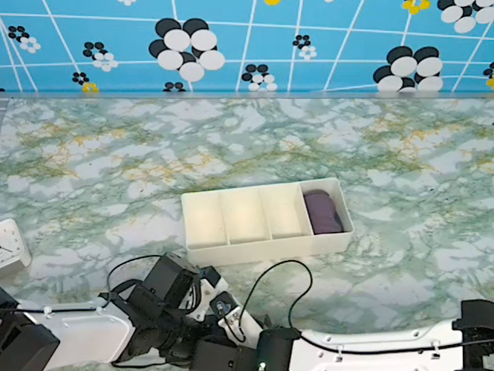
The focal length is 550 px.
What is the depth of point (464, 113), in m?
1.188
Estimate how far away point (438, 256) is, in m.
0.978
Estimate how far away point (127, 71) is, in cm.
122.6
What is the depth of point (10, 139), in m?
1.149
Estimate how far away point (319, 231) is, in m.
0.940
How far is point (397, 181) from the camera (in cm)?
108.2
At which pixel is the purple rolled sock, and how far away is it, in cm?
(322, 212), 97.0 cm
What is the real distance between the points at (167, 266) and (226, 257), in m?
0.218
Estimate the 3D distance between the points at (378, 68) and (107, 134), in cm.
61.7
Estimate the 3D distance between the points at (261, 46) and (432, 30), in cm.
35.5
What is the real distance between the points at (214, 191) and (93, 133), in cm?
30.0
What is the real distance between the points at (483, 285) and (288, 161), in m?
0.413
